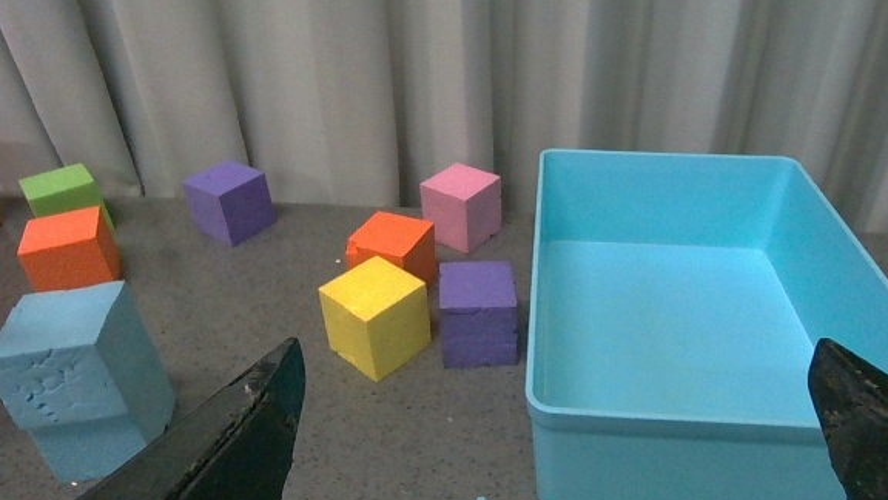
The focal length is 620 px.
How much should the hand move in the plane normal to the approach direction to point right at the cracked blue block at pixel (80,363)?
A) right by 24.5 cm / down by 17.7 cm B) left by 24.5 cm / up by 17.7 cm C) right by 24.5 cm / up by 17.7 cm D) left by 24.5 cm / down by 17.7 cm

D)

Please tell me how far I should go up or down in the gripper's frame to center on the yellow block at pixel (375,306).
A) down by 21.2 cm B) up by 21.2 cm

A)

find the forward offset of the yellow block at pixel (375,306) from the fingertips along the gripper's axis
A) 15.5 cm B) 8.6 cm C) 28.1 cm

C)

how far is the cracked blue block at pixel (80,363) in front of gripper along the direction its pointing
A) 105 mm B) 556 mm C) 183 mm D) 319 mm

C)

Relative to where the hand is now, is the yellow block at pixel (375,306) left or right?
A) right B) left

B)

